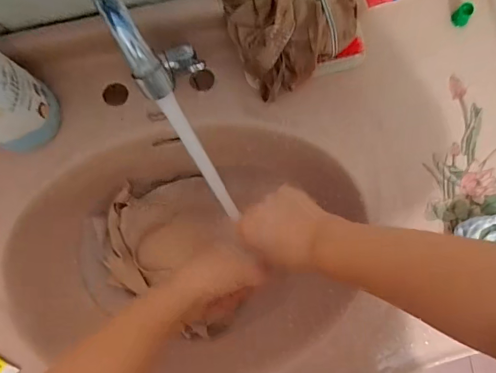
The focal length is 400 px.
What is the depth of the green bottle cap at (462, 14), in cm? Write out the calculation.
Endpoints: (470, 1), (455, 27)
True size ≈ 3.3 cm
Size in pixels = √((470 - 455)² + (27 - 1)²) = 30 px
Distance = focal length × true size / size in pixels = 400 × 3.3 / 30 = 44.0 cm
